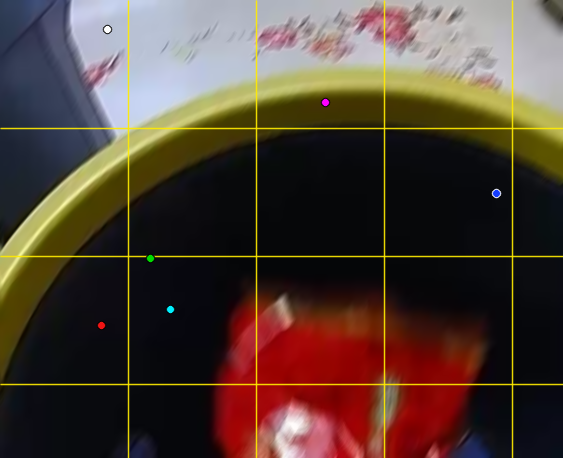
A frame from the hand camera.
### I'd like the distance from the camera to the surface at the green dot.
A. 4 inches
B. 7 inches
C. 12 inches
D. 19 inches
B. 7 inches

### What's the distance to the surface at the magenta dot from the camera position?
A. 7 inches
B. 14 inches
A. 7 inches

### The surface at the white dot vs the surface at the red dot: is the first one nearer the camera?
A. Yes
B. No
B. No

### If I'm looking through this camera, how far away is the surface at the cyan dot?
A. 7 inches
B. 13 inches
A. 7 inches

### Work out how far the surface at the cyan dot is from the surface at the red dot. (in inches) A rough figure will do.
1 inch

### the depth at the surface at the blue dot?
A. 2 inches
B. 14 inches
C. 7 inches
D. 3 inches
C. 7 inches

